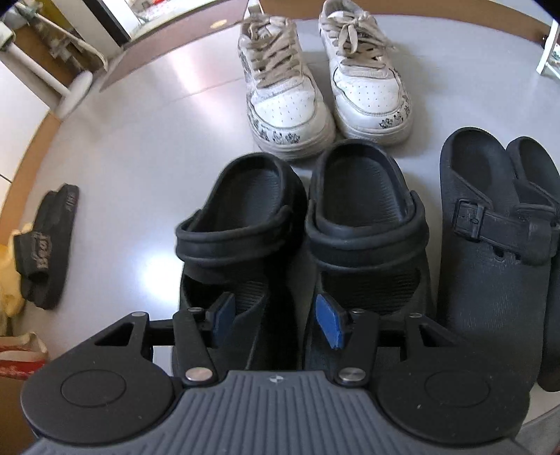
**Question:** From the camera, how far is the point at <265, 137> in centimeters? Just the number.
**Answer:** 28.9

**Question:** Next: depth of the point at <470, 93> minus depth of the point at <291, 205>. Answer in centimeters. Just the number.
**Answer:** 5.3

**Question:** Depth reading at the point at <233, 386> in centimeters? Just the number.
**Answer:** 5.3

